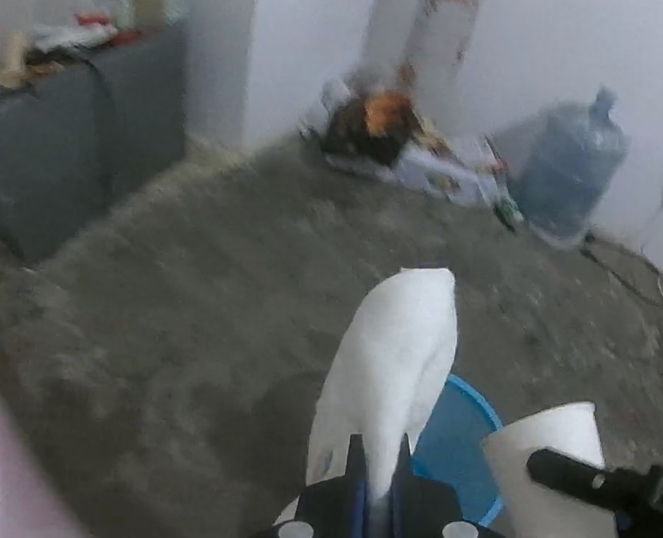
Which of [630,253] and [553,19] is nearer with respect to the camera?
[553,19]

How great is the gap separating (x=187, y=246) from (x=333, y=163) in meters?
0.502

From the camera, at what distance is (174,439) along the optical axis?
65.8 cm

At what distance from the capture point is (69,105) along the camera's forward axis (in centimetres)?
76.3

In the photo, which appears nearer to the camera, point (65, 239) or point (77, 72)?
point (77, 72)

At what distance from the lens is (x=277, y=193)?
115.6 centimetres

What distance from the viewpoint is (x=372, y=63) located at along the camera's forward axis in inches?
57.68

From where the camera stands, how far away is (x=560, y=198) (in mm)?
1150

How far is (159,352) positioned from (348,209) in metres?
0.602

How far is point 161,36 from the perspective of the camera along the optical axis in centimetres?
89.7

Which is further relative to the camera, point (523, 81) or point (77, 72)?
point (523, 81)

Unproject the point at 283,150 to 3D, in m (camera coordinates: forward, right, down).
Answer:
(1.320, -0.148, -0.359)

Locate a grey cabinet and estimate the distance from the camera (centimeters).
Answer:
[74,147], 83.1 centimeters

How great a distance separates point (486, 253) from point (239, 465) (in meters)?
0.799

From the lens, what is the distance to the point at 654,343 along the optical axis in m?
0.978

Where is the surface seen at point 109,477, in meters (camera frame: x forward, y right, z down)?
(0.590, -0.365, 0.311)

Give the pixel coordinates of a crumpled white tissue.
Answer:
[402, 350]

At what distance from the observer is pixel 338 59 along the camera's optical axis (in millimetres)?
1374

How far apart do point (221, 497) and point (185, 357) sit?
0.886ft
